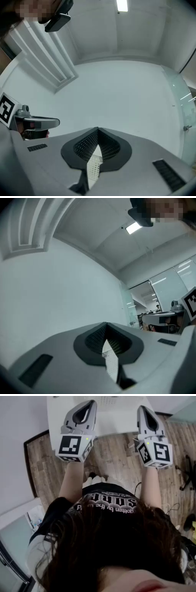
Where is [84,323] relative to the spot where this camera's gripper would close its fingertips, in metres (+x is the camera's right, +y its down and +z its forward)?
(-0.192, 0.277, 0.546)

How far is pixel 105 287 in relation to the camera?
1.199 m

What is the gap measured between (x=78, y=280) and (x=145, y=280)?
8.851ft

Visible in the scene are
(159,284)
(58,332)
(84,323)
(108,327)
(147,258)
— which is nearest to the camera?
(108,327)

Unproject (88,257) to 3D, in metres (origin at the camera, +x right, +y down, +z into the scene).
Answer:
(-0.248, -0.889, 1.205)

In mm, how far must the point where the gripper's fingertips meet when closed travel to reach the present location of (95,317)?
725

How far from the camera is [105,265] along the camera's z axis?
6.717 ft

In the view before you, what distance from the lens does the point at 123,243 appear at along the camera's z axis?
155.8 cm

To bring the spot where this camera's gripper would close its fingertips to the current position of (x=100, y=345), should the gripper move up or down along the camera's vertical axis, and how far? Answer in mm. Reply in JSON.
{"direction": "down", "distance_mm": 35}

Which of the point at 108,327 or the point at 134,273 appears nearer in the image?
the point at 108,327

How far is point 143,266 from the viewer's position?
203.2 cm

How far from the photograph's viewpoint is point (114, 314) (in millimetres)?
1068

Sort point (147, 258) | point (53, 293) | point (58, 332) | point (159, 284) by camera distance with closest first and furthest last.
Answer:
point (58, 332), point (53, 293), point (159, 284), point (147, 258)

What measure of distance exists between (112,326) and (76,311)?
25.40 inches

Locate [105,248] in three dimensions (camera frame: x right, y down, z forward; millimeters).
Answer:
(210, -1812, 1790)

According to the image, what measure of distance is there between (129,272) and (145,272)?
32.02 inches

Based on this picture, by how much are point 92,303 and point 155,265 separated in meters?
3.053

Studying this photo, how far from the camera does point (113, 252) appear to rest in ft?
6.430

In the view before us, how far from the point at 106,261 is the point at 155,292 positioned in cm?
232.6

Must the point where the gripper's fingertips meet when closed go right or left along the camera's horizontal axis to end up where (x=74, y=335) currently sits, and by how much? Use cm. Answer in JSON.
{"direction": "left", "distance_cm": 5.5}

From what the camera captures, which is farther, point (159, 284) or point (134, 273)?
point (134, 273)

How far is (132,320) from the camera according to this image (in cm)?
136.4

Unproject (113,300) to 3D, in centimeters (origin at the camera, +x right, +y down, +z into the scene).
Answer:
(32.2, 10.4, 120.4)

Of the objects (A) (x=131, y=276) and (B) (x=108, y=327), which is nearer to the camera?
(B) (x=108, y=327)

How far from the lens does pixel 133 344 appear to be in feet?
0.132

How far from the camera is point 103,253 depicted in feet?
6.588

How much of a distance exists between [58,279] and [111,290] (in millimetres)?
1046
